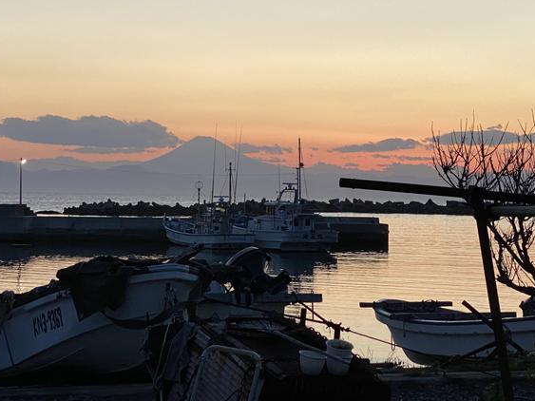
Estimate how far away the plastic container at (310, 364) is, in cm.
878.9
